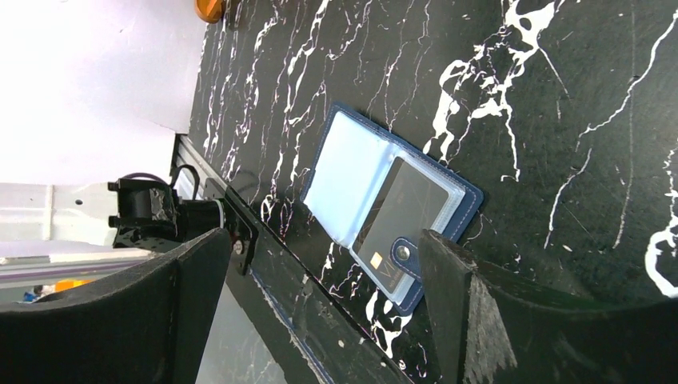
Estimate the distance that separates the card holder at 352,173 and the dark credit card at 398,213.
Answer: Around 57 millimeters, point to point.
Quick one: depth of the card holder at 352,173?
Answer: 282 millimeters from the camera.
Could you figure out which of the dark credit card at 398,213 and point 320,126 is farther away?
Answer: Point 320,126, by depth.
I'm checking: point 310,164 further than 100 millimeters from the camera?
Answer: yes
camera to point 541,103 distance pls
Answer: Approximately 186 millimeters.
